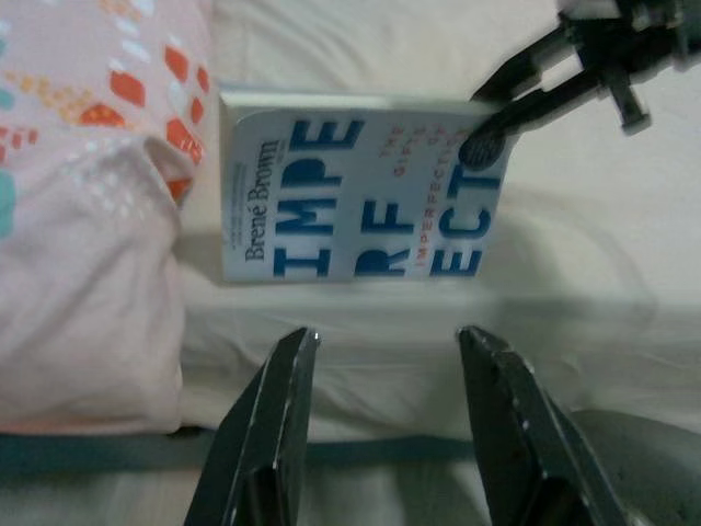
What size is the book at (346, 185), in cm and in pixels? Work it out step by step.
Actual span ≈ 18.4 cm
Edge pixels: (222, 185), (501, 185)
Span in the image = 501 - 222 = 279 px
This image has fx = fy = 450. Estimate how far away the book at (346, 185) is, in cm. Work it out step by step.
Depth = focal length * actual span / span in the image = 450 * 18.4 / 279 = 29.7 cm
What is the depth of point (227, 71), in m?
0.48
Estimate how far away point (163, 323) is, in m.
0.27
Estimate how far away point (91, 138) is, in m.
0.25
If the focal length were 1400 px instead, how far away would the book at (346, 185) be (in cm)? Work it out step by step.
Depth = focal length * actual span / span in the image = 1400 * 18.4 / 279 = 92.3 cm
